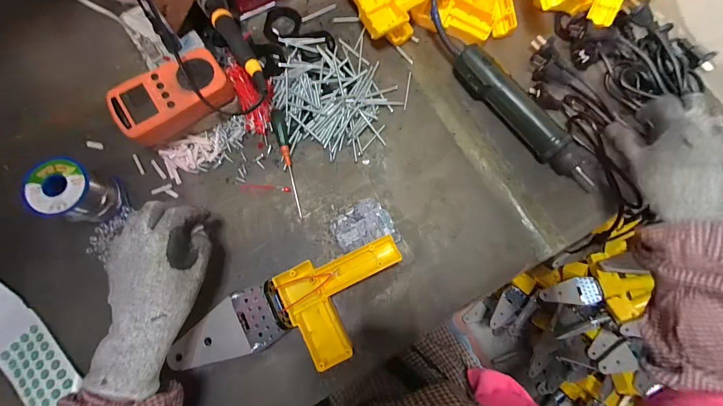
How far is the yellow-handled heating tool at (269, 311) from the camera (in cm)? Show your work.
Edge pixels: (168, 365), (402, 257)
Real size parallel to the image plane ≈ 28.6 cm
Size in pixels = √((402 - 168)² + (365 - 257)²) = 258 px
Focal length ≈ 310 px
Depth = focal length × real size / size in pixels = 310 × 28.6 / 258 = 34.4 cm
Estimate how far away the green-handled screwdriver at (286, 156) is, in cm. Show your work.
Edge pixels: (274, 108), (303, 219)
Real size parallel to the image plane ≈ 14.8 cm
Size in pixels = √((303 - 274)² + (219 - 108)²) = 115 px
Depth = focal length × real size / size in pixels = 310 × 14.8 / 115 = 39.9 cm
